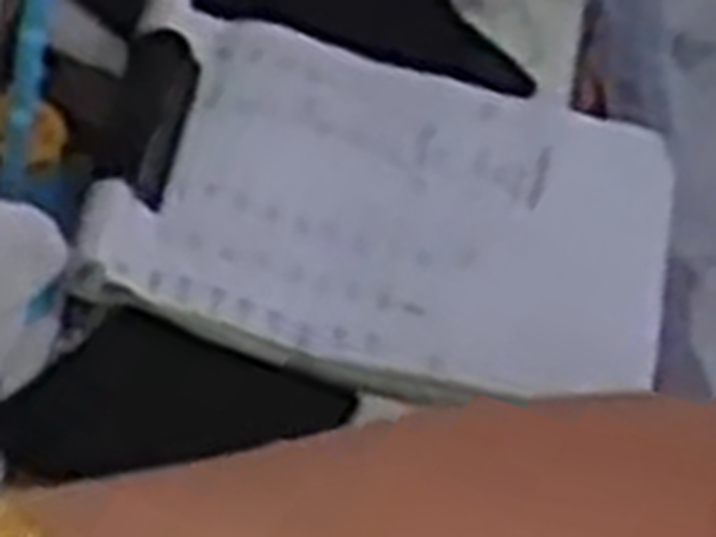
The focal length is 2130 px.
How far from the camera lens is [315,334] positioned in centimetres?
52.5

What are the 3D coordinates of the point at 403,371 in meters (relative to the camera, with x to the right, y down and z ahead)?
(0.011, 0.025, 0.514)

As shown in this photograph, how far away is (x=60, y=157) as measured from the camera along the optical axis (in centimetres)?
53.1

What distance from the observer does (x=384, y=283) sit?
52.8cm

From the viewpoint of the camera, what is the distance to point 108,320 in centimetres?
51.6

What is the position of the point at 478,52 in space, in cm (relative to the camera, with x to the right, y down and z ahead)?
(3.2, -5.8, 58.2)

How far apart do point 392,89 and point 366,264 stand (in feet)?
0.188

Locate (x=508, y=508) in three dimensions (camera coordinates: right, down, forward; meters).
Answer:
(0.028, 0.045, 0.402)

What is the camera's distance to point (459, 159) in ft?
1.840

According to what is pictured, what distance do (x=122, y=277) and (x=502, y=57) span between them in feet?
0.444

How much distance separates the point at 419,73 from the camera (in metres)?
0.566

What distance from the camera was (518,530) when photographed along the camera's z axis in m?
0.400

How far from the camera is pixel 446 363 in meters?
0.516

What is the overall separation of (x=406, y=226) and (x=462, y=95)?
4.9 cm

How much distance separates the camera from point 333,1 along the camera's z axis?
22.92 inches
